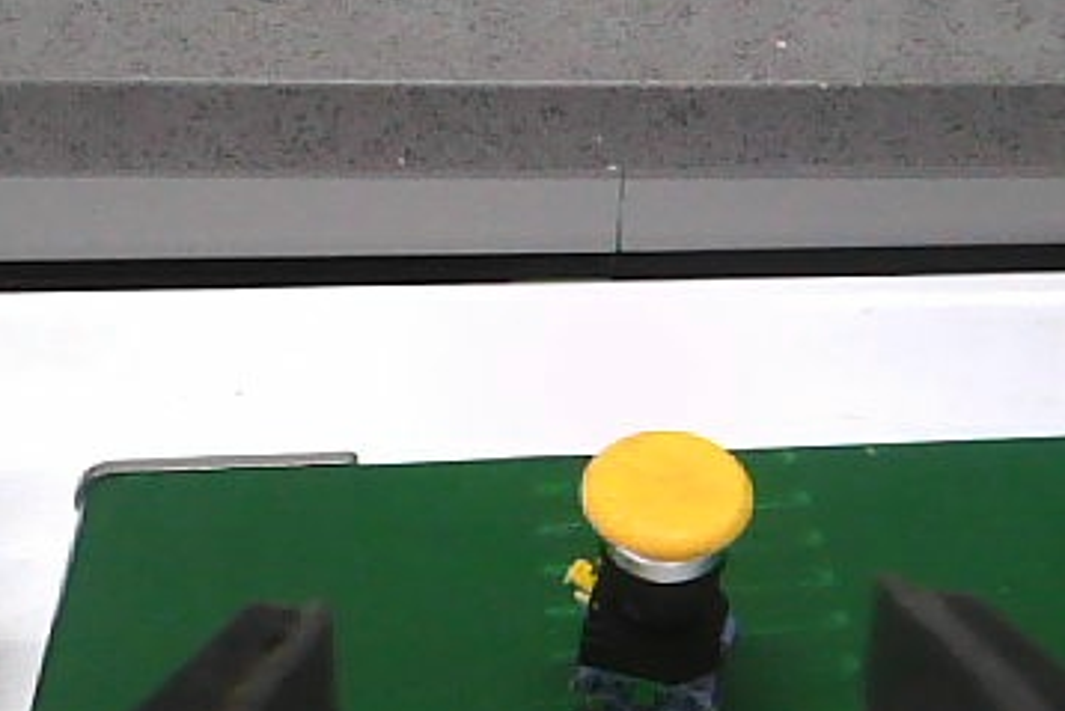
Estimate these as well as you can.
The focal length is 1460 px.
the yellow button at 667,495 grip opening: 0.04 meters
